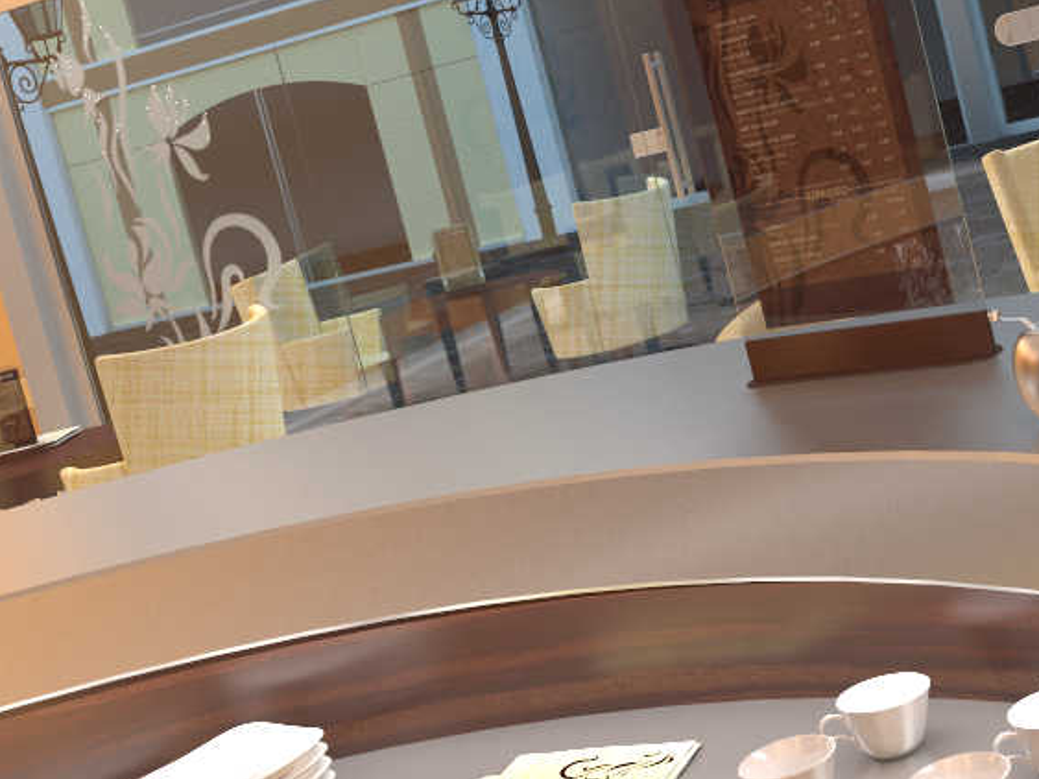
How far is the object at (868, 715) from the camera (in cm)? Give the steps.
Edges: (820, 721), (926, 721)
Actual span ≈ 8.6 cm
Apparent span = 926 - 820 = 106 px
Focal length ≈ 1640 px
Depth = focal length · actual span / apparent span = 1640 · 8.6 / 106 = 133.1 cm
